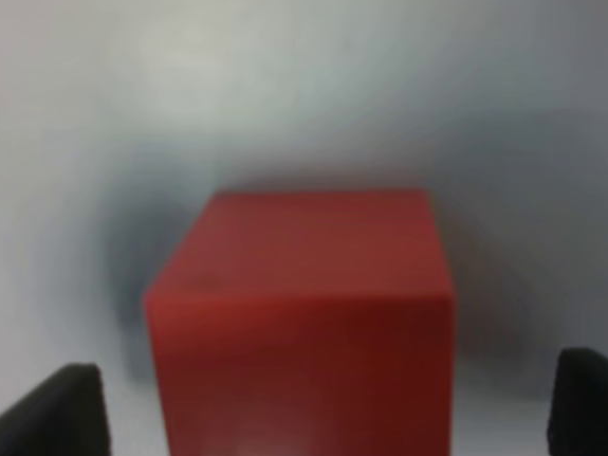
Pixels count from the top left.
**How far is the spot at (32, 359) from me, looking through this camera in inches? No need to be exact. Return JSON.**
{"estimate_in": 5}

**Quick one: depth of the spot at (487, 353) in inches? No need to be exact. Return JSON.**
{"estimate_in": 5}

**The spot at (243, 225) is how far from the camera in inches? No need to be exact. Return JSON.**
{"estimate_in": 4}

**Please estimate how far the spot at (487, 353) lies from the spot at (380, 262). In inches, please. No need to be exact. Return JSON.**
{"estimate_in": 2}

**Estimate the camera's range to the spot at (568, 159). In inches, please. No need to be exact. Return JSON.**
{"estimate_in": 4}

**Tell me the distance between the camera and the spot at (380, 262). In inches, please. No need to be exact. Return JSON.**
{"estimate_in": 4}

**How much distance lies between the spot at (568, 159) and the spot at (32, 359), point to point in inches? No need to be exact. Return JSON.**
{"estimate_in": 4}

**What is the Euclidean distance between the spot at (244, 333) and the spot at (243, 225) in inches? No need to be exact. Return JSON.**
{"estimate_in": 1}

